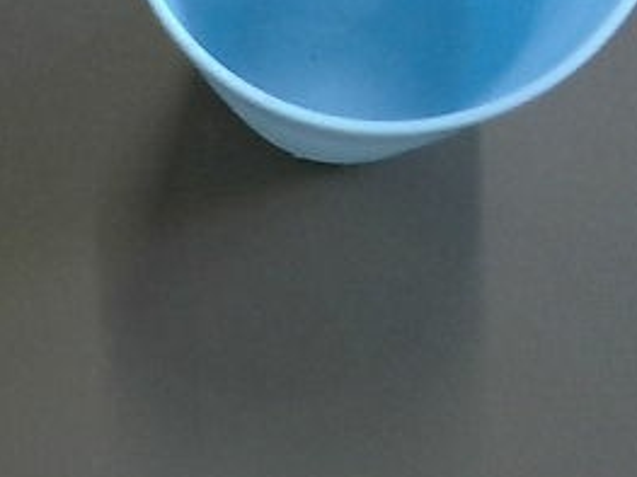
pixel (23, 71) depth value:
9.5 inches
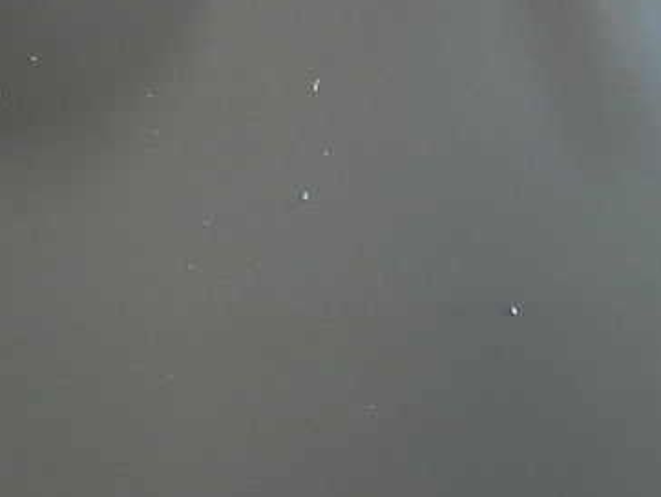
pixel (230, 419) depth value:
15.7 inches
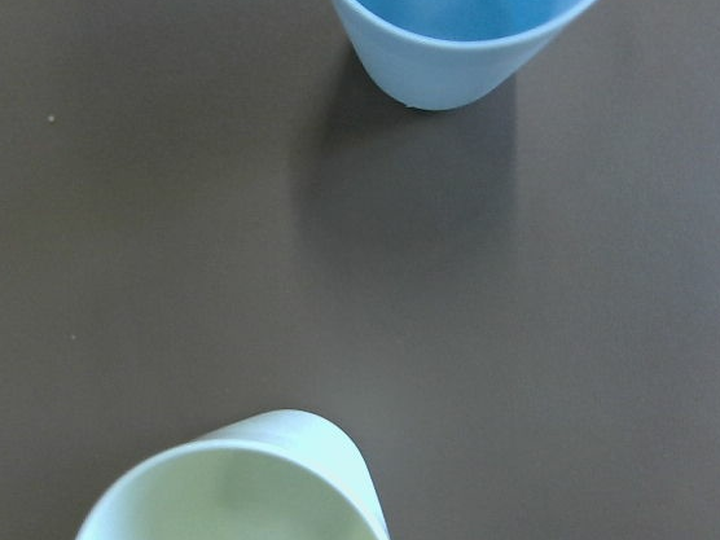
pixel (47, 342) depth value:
8.6 inches
